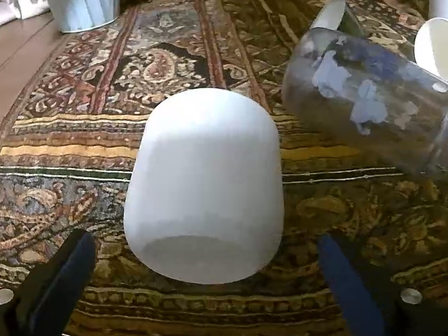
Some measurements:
How wide should I open the fingers to get around the matte white cylindrical cup at pixel x=207, y=188? No need to be exact. Answer in a sentence. Answer: The matte white cylindrical cup at pixel x=207, y=188 is roughly 6 cm across.
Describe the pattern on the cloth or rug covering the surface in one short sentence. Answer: It has ornate paisley and floral motifs with striped bands.
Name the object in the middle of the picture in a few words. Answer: A white cup
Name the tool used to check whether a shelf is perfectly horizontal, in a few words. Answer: A spirit level
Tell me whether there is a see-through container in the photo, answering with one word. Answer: Yes
